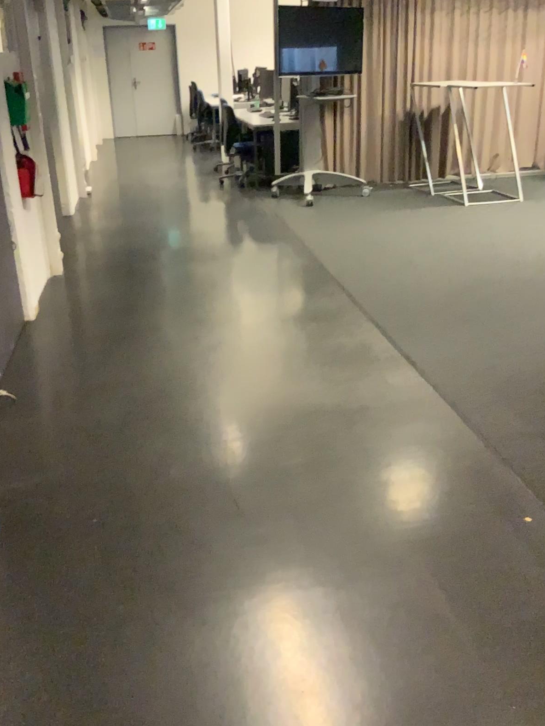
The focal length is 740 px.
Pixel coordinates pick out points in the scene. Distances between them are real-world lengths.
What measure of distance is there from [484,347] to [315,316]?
998mm

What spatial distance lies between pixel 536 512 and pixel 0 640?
1.70 meters

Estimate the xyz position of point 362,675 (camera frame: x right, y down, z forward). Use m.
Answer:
(0.23, 0.78, 1.90)

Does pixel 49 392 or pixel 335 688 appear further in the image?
pixel 49 392

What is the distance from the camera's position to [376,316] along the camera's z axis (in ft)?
14.2

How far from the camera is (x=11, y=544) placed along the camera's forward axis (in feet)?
7.93

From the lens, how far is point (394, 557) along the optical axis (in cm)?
232

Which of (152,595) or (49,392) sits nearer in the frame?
(152,595)

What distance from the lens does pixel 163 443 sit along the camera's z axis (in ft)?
9.86

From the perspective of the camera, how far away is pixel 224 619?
2079 millimetres

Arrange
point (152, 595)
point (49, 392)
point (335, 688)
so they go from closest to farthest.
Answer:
1. point (335, 688)
2. point (152, 595)
3. point (49, 392)

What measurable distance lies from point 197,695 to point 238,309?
2884mm

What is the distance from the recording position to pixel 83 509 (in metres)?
2.59

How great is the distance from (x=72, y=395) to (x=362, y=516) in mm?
1573

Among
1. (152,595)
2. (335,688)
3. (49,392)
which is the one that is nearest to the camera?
(335,688)

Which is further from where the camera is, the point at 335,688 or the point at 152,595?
the point at 152,595

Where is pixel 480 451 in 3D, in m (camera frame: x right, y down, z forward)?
(0.80, 0.34, 2.90)

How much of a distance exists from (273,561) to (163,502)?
511mm

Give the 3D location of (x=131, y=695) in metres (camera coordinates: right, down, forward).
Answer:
(-0.35, 0.82, 1.85)

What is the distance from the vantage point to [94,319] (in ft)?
14.4

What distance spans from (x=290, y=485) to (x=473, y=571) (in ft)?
2.38

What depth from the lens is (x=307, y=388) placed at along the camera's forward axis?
3451 millimetres

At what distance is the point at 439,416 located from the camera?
3174mm
